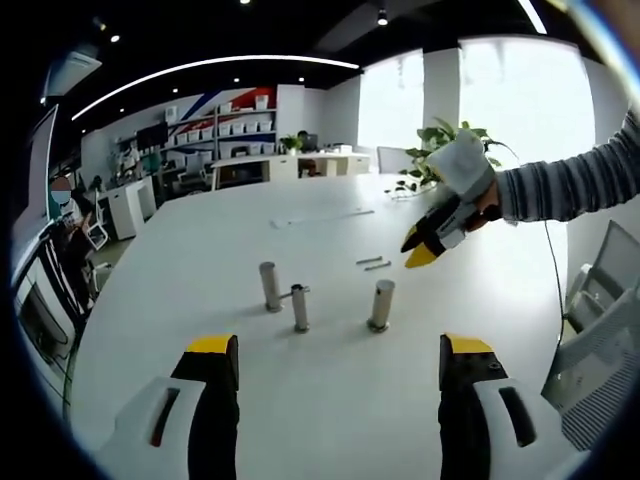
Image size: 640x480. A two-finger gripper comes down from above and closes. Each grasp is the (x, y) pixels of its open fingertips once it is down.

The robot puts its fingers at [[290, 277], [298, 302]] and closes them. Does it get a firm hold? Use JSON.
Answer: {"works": false, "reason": "finger_hits_object"}

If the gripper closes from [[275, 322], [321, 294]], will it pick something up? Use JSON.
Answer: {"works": true}

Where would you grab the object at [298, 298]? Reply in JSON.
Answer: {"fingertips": [[282, 304], [320, 314]]}

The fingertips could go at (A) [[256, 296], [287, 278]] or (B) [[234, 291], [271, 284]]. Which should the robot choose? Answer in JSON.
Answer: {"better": "A", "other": "finger_hits_object"}

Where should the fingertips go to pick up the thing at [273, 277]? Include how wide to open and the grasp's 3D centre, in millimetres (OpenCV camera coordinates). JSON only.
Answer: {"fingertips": [[255, 287], [287, 284]], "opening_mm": 41, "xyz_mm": [-77, 52, 249]}

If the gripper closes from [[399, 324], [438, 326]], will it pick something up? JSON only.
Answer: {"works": false, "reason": "misses"}

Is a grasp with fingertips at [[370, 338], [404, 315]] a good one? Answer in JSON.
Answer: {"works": false, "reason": "misses"}

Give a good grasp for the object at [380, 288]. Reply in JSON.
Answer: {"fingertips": [[363, 301], [399, 309]]}

